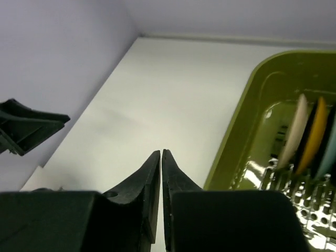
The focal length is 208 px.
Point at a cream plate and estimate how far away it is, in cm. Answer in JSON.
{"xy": [294, 131], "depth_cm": 32.9}
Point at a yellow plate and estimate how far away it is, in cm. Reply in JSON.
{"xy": [314, 136], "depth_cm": 31.6}
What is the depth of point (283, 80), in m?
0.441
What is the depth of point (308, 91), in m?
0.443
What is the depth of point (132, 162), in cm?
61.8
